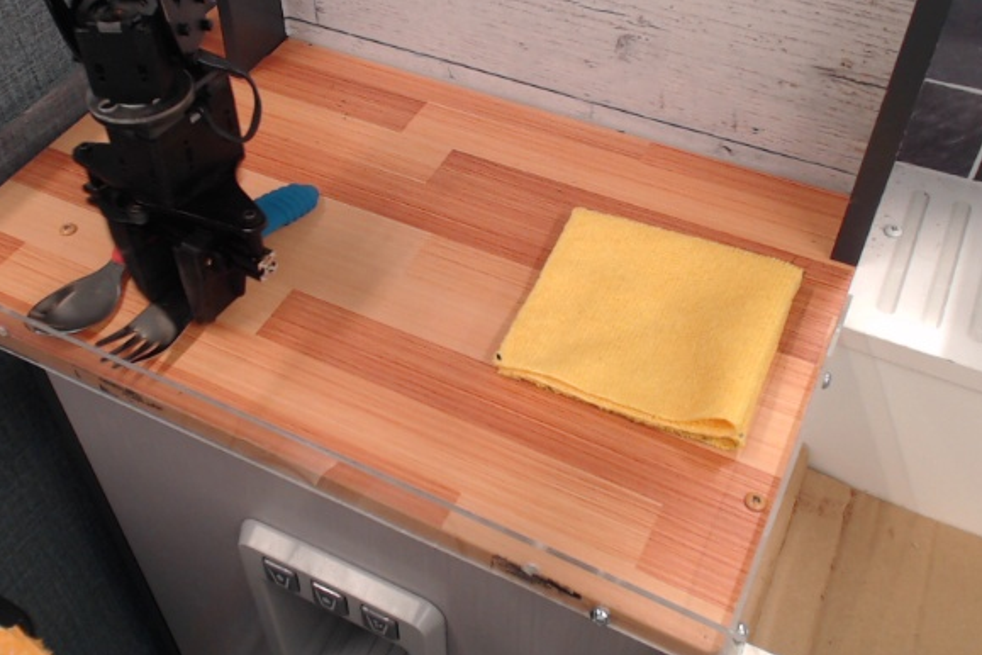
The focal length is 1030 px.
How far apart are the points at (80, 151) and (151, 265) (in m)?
0.06
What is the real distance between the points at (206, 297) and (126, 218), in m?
0.05
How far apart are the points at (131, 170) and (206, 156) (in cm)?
3.0
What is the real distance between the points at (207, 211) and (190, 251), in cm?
2.0
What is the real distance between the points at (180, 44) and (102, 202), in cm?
9.8
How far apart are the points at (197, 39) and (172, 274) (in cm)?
12.8
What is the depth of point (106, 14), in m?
0.37
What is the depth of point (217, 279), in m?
0.43
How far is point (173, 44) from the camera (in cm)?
37.4
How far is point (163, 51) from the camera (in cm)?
37.8
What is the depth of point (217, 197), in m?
0.42
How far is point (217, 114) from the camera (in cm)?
41.7
